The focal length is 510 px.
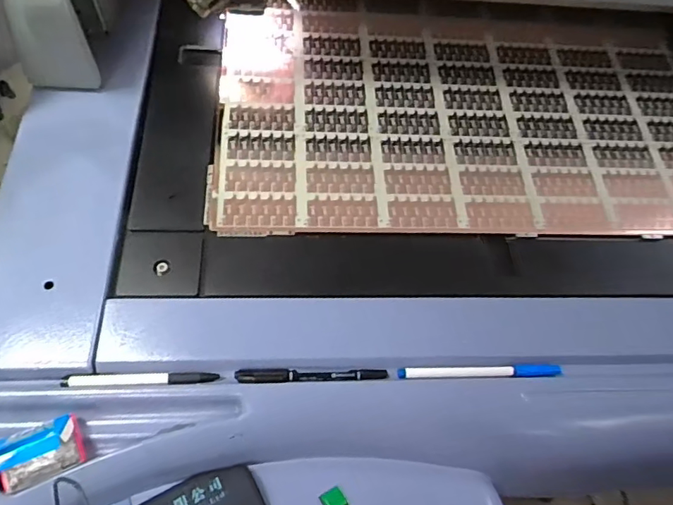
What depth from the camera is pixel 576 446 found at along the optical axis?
51.6 cm

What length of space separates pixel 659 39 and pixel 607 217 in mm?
397

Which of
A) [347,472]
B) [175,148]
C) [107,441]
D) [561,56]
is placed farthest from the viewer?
[561,56]

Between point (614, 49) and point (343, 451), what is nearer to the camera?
point (343, 451)

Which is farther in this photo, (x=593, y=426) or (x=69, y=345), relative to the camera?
(x=593, y=426)

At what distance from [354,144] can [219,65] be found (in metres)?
0.209

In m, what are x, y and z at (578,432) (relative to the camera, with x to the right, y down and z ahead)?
(0.245, 0.182, 0.514)

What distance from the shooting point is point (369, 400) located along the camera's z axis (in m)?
0.487

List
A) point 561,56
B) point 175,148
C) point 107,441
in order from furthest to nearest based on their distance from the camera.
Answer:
point 561,56
point 175,148
point 107,441

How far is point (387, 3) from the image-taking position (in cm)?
73.2

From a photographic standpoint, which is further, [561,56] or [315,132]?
[561,56]

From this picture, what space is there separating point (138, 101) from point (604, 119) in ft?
1.960

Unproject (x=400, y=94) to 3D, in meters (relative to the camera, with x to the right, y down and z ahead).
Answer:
(0.082, -0.203, 0.652)

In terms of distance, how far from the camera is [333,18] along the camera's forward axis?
2.318 feet

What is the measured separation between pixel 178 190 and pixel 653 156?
58.5 cm

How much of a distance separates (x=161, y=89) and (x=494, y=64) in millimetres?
441

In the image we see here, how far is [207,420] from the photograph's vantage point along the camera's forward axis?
453 millimetres

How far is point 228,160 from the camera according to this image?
0.572 m

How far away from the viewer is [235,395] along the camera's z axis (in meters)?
0.453

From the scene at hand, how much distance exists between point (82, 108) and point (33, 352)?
11.24 inches

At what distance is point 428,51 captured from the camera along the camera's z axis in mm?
699

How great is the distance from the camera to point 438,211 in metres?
0.568

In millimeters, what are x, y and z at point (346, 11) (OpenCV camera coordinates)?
(14, -339, 713)
